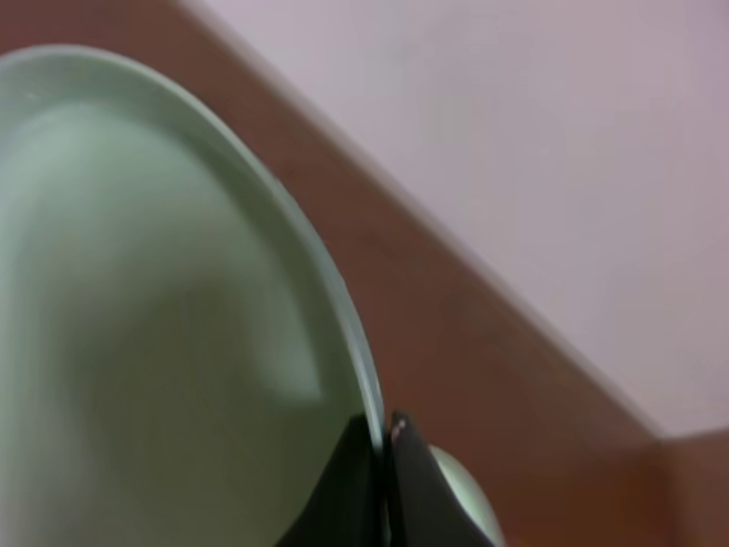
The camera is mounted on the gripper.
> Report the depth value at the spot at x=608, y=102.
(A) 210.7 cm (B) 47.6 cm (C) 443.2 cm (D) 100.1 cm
B
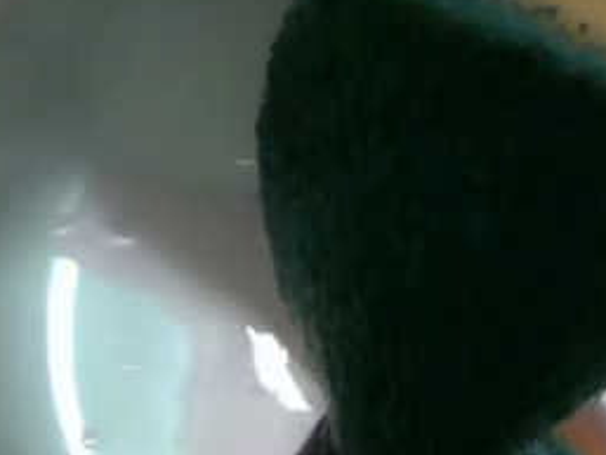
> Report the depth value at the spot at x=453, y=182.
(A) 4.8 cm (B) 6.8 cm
B
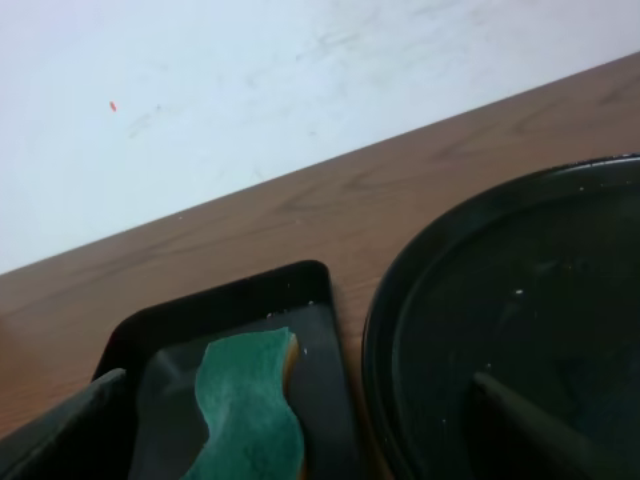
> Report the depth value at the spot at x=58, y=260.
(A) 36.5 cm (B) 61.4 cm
B
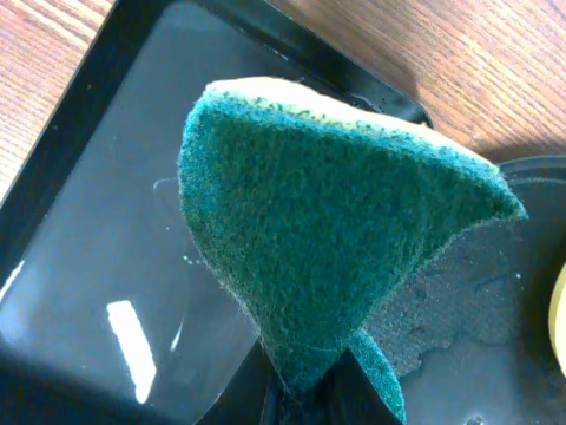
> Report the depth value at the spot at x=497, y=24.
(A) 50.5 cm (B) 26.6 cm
B
